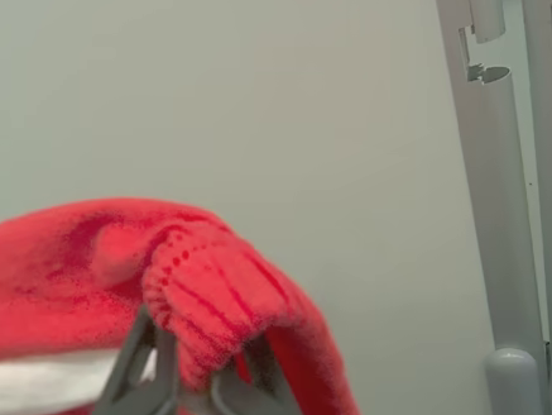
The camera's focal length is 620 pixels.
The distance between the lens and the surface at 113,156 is 53 cm.
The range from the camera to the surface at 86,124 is 52 cm.
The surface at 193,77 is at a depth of 48 cm.
